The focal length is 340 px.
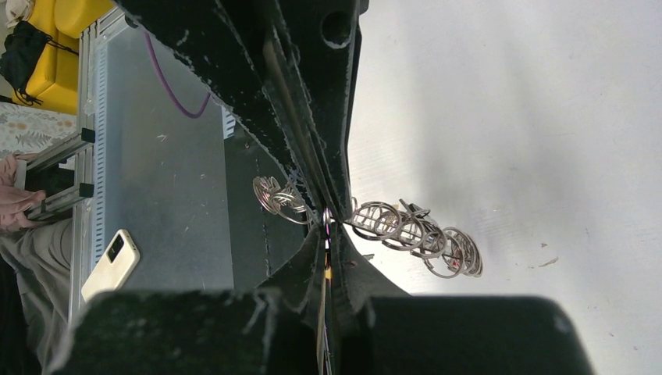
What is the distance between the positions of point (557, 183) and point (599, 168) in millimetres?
35

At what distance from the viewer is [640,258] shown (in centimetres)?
28.2

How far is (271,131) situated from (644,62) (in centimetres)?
37.1

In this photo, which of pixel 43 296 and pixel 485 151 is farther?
pixel 43 296

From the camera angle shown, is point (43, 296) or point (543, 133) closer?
point (543, 133)

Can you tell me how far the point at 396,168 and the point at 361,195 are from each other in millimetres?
54

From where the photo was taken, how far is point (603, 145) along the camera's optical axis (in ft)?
1.000

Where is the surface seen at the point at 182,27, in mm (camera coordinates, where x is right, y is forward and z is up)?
(-33, 75, 37)

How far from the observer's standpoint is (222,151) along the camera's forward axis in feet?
1.760

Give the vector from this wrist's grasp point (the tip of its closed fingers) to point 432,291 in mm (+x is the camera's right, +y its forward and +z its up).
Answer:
(108, 207, -89)

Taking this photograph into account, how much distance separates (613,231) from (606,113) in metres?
0.108

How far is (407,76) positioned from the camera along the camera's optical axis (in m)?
0.407

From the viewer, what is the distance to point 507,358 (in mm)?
29

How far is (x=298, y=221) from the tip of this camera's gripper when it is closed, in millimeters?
301

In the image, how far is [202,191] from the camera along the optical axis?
54.6cm

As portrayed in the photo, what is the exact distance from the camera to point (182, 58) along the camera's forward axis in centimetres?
8.1

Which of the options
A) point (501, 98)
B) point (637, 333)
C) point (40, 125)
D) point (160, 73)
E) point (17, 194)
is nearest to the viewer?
point (637, 333)

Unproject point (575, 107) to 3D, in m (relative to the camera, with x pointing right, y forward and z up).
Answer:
(0.234, 0.319, 0.080)

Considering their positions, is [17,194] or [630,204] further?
[17,194]

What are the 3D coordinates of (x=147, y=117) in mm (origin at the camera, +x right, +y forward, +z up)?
(-358, 650, 142)

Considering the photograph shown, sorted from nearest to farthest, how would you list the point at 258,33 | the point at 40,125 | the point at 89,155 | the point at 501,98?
1. the point at 258,33
2. the point at 501,98
3. the point at 89,155
4. the point at 40,125

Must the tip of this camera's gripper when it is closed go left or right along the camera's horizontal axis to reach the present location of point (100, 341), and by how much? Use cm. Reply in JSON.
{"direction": "left", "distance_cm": 2.0}

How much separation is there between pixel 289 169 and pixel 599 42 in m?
0.363

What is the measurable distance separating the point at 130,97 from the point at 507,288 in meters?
0.745

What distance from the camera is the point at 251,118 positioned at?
3.88 inches

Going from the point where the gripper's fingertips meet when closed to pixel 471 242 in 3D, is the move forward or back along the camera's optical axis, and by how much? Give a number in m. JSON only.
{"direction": "forward", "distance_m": 0.192}

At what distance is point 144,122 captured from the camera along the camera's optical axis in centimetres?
65.4
